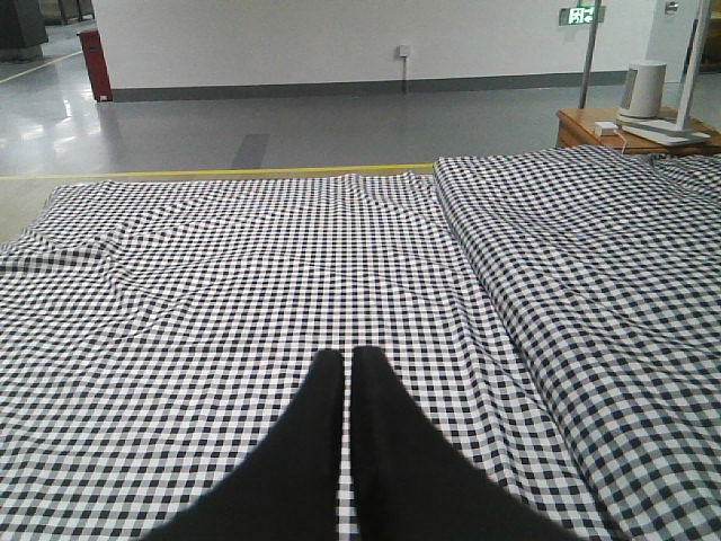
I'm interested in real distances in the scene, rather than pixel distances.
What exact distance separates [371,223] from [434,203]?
176mm

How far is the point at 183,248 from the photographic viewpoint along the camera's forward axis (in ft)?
3.818

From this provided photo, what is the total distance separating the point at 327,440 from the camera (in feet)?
0.269

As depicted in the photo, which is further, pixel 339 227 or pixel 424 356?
pixel 339 227

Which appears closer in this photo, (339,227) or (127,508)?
(127,508)

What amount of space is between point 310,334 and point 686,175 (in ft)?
3.290

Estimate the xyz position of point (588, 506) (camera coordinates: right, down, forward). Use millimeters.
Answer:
(255, 275, 598)

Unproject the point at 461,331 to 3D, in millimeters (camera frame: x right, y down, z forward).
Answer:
(178, 133, 874)

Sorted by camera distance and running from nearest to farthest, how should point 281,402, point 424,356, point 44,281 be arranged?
point 281,402 < point 424,356 < point 44,281

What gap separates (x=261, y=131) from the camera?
3.755 m

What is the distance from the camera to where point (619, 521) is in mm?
543

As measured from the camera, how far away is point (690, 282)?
32.36 inches

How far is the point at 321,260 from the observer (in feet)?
3.624

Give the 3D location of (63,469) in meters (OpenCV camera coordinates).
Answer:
(-0.335, 0.263, 0.669)

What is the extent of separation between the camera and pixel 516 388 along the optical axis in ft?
2.484

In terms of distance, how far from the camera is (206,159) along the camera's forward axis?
3281 millimetres

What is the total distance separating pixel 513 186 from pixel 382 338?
22.45 inches

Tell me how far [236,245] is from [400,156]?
2.181 meters

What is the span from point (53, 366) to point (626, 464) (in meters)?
0.774

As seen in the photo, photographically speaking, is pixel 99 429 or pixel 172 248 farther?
pixel 172 248

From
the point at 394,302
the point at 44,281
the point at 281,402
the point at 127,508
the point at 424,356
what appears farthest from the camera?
the point at 44,281

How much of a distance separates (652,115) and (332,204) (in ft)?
3.976

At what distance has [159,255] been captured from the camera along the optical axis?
3.745 ft
